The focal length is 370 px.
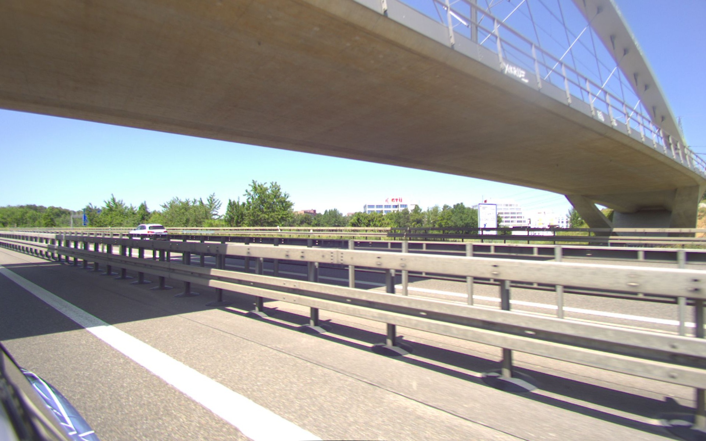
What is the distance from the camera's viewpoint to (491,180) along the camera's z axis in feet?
99.2

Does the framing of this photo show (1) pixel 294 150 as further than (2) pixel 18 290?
Yes

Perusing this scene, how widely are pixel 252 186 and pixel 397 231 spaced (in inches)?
737

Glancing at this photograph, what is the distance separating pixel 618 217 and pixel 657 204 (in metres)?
5.66

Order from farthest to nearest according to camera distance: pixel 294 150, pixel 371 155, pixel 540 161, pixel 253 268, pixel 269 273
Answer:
pixel 540 161 > pixel 371 155 > pixel 294 150 > pixel 253 268 > pixel 269 273

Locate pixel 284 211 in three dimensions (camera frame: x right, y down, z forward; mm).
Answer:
(-7475, -890, 43437)

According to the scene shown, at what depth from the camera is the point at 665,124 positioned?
84.8 ft

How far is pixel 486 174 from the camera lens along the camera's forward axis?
1071 inches

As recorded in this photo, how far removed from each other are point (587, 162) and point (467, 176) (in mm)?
7818

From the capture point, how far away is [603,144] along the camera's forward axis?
18036mm

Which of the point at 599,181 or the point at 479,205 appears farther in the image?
the point at 479,205

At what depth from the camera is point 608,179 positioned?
2983 centimetres

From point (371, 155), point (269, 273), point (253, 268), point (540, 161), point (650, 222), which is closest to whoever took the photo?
point (269, 273)

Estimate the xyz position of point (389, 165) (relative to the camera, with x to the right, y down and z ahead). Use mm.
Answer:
(2674, -3330, 23259)

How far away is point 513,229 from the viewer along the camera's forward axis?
21613mm

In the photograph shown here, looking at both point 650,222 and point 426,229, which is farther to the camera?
point 650,222

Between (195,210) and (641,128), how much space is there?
50.3 m

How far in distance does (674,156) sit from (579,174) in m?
5.52

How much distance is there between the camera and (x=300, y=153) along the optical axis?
19.4 metres

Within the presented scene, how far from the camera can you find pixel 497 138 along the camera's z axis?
1709 centimetres

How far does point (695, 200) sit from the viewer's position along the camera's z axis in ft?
108

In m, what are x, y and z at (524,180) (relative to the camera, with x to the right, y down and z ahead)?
(14.67, -3.14, 30.31)

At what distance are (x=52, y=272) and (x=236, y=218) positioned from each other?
3314cm
